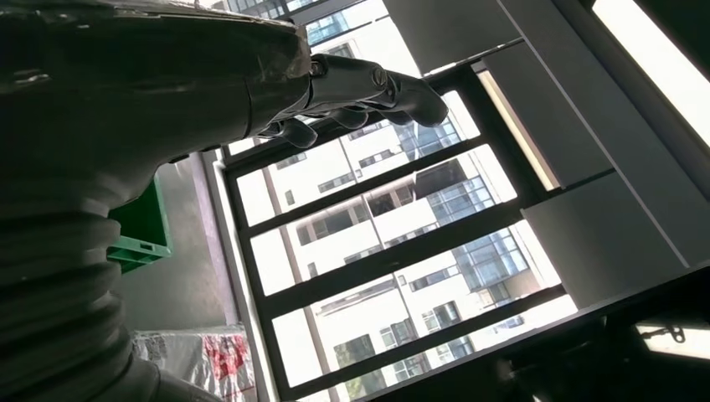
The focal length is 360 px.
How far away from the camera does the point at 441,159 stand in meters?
3.051

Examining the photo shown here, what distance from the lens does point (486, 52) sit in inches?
119.40

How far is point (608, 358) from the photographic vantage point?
31.4cm

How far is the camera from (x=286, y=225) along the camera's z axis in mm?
3157

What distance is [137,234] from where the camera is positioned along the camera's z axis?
1.707 ft

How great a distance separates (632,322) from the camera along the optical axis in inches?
12.57
